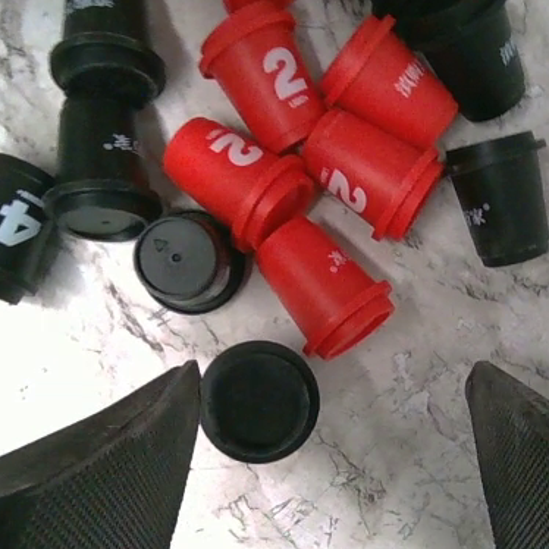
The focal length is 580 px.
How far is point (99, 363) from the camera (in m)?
0.205
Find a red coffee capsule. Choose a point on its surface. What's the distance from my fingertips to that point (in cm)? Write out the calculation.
Where the fingertips would meet: at (321, 381), depth ≈ 14.9 cm
Red coffee capsule: at (250, 52), depth ≈ 18.2 cm
Ahead = object depth - fingertip depth = 18.2 - 14.9 = 3.3 cm
Right of the fingertips ≈ -2.4 cm
Down from the fingertips ≈ -10.0 cm
Total distance = sqrt(ahead^2 + right^2 + down^2) = sqrt(3.3^2 + (-2.4)^2 + (-10.0)^2) = 10.8 cm
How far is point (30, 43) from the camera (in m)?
0.206
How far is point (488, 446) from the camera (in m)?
0.132
